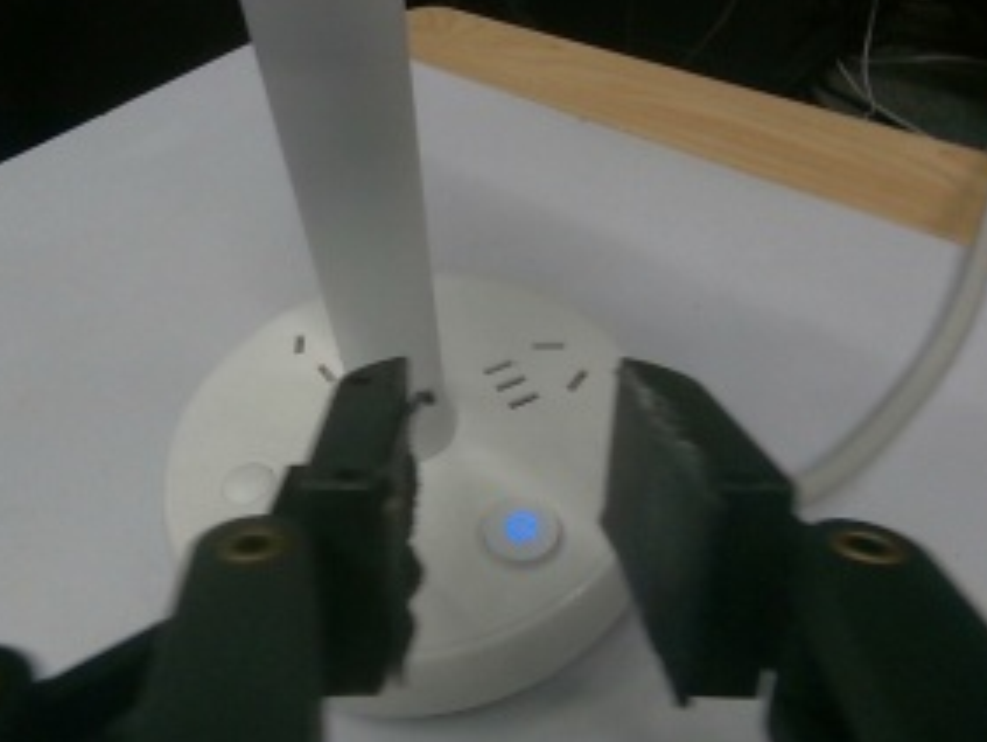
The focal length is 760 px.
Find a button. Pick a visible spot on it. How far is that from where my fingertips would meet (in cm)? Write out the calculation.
Where the fingertips would meet: pixel (496, 428), depth ≈ 11.2 cm
Button: pixel (523, 526), depth ≈ 15.5 cm
Ahead = object depth − fingertip depth = 15.5 − 11.2 = 4.3 cm
Right of the fingertips ≈ 0.9 cm
Down from the fingertips ≈ 2.2 cm
Distance = √(ahead² + right² + down²) = √(4.3² + 0.9² + 2.2²) = 4.9 cm
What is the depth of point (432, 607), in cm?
14.7
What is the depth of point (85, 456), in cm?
22.3
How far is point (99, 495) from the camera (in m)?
0.213
